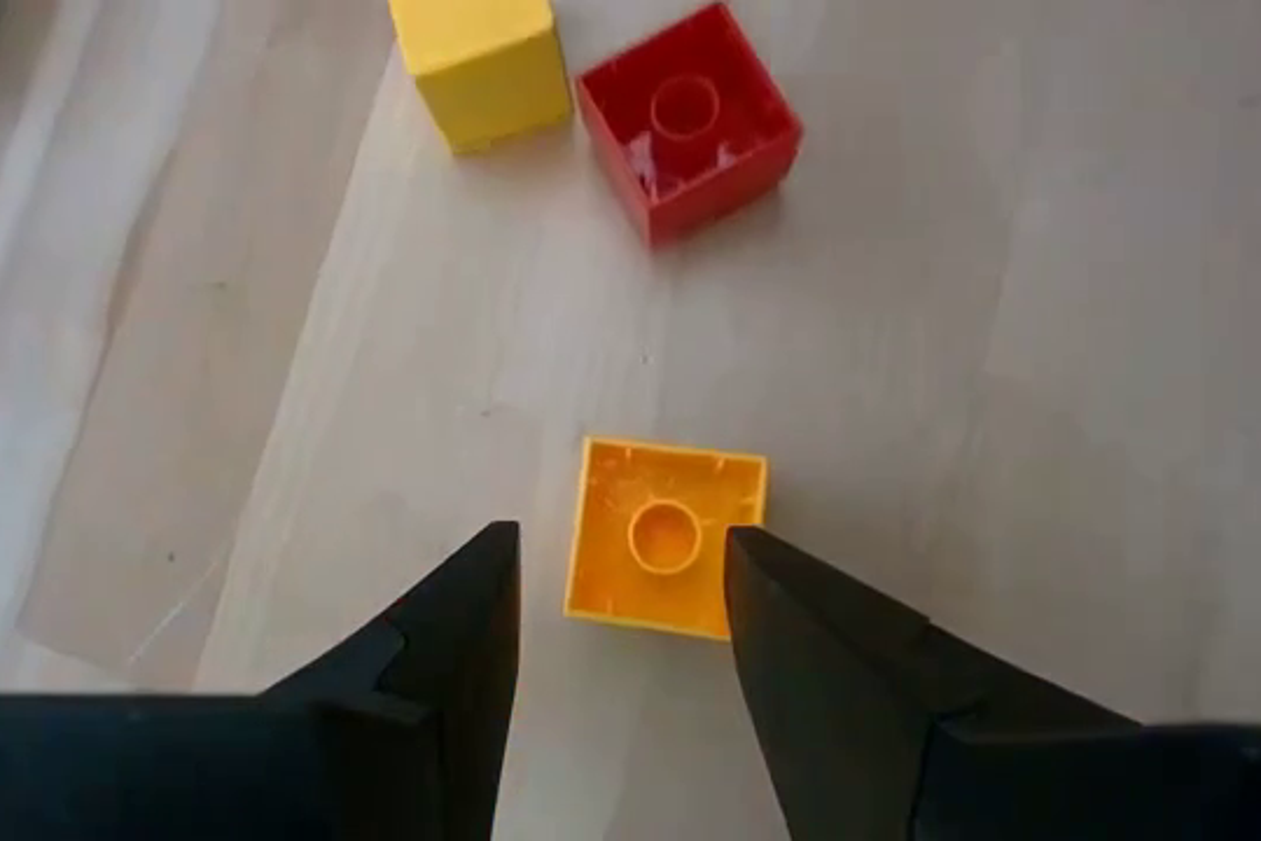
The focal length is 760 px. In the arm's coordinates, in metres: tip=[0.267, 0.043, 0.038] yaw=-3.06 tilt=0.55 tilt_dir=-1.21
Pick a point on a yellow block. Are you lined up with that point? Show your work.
Yellow block: pixel (477, 45)
Going straight down, the gripper lands at: (616, 561)
Error right in the image ≈ -0.022 m
Error up in the image ≈ 0.094 m
Image right, in the arm's axes = (cos(yaw), sin(yaw)) = (cos(-3.06), sin(-3.06)) = (-0.997, -0.082)
Image up, in the arm's axes = (-sin(yaw), cos(yaw)) = (0.082, -0.997)
Move = error right * image right + error up * image up = -0.022 * (-0.997, -0.082) + 0.094 * (0.082, -0.997) = (0.030, -0.092) m
New position = tip + move = (0.267, 0.043) + (0.030, -0.092) = (0.297, -0.049) m
Length of the move = sqrt(0.030^2 + (-0.092)^2) = 0.097 m
Lined up (within 0.02 m)? 0.097 >= 0.02, so no
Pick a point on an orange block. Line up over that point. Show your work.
Orange block: pixel (664, 494)
Going straight down, the gripper lands at: (616, 561)
Error right in the image ≈ 0.009 m
Error up in the image ≈ 0.011 m
Image right, in the arm's axes = (cos(yaw), sin(yaw)) = (cos(-3.06), sin(-3.06)) = (-0.997, -0.082)
Image up, in the arm's axes = (-sin(yaw), cos(yaw)) = (0.082, -0.997)
Move = error right * image right + error up * image up = 0.009 * (-0.997, -0.082) + 0.011 * (0.082, -0.997) = (-0.008, -0.012) m
New position = tip + move = (0.267, 0.043) + (-0.008, -0.012) = (0.259, 0.031) m
Length of the move = sqrt((-0.008)^2 + (-0.012)^2) = 0.014 m
Lined up already (within 0.02 m)? 0.014 < 0.02, so yes
